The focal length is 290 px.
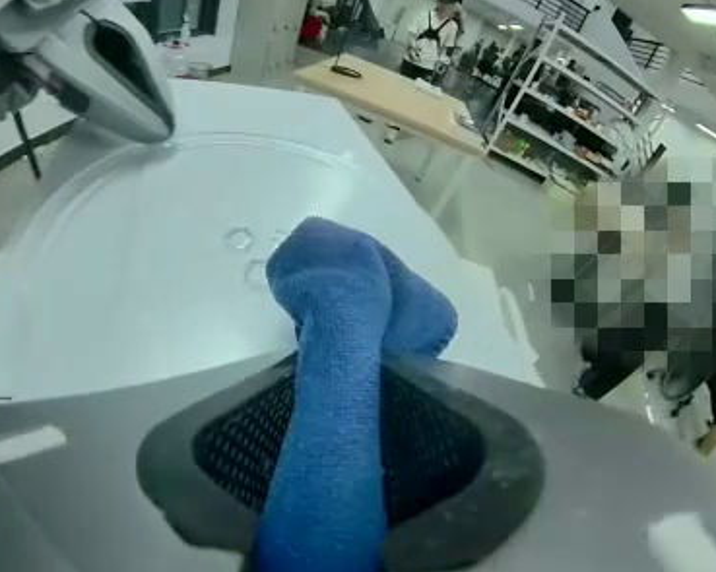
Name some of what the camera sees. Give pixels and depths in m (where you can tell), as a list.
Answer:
- plate (119, 243): 0.138 m
- cloth (334, 381)

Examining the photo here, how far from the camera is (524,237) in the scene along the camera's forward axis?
2388 millimetres

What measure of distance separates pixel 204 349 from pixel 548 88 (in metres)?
4.169

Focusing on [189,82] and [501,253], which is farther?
[501,253]

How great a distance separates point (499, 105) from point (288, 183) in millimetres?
4069

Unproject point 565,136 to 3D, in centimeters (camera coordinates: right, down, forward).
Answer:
(275.2, -178.1, 298.0)

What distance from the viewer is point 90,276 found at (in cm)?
12.2

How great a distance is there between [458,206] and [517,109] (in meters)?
1.966

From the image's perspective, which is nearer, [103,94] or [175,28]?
[103,94]

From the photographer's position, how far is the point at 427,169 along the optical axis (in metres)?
2.498

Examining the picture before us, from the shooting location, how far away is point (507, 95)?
115.62 inches

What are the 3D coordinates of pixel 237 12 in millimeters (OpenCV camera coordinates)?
(-1252, -2679, 1961)

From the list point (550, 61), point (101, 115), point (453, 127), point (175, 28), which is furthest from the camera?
point (550, 61)

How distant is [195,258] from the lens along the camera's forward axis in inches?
6.01

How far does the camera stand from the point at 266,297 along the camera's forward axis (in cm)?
15.7

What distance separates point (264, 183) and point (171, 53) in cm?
270.3

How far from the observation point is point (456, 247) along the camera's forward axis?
1991 millimetres

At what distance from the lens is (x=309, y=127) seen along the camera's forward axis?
0.893 feet
